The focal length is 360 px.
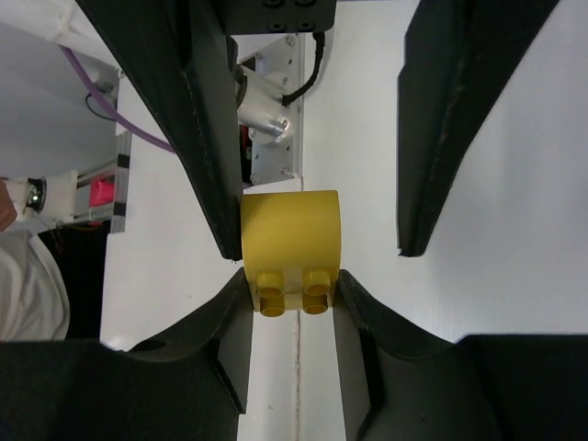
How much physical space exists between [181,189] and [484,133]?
495 mm

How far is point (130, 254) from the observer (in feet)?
2.473

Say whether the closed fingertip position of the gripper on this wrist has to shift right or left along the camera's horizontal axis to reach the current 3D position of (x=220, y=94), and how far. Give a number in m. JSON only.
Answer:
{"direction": "left", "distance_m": 0.020}

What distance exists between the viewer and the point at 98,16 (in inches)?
2.73

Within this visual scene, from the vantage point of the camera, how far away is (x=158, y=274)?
0.668 meters

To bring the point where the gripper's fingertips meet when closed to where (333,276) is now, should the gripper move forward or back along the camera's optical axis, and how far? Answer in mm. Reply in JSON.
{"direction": "back", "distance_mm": 25}

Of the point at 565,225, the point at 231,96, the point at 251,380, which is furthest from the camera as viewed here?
the point at 251,380

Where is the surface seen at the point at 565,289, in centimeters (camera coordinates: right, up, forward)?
(19.8, -4.9, 26.8)

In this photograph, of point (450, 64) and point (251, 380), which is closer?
point (450, 64)

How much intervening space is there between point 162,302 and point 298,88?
0.443 m

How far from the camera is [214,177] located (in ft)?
0.316

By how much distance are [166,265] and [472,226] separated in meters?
0.521

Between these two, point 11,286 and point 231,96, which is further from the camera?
point 11,286

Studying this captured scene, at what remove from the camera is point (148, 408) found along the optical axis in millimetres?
50

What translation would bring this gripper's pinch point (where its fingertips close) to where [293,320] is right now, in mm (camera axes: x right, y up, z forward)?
(-6, -94, 289)

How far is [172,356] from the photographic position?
2.45 inches

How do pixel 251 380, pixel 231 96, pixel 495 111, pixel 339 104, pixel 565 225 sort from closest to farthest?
pixel 231 96, pixel 565 225, pixel 495 111, pixel 339 104, pixel 251 380

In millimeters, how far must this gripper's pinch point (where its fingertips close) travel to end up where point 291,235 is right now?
40

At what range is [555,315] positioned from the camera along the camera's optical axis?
0.270m

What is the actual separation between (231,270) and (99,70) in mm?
934

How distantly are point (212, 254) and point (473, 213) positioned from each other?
38.0 cm

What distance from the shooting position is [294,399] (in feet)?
1.399

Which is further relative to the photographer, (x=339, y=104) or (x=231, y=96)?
(x=339, y=104)

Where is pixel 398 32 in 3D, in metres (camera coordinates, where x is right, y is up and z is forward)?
(0.105, 0.206, 0.384)

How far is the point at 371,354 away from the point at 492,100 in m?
0.062

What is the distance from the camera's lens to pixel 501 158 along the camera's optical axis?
305mm

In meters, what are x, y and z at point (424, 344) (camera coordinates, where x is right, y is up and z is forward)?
(0.025, -0.024, 0.073)
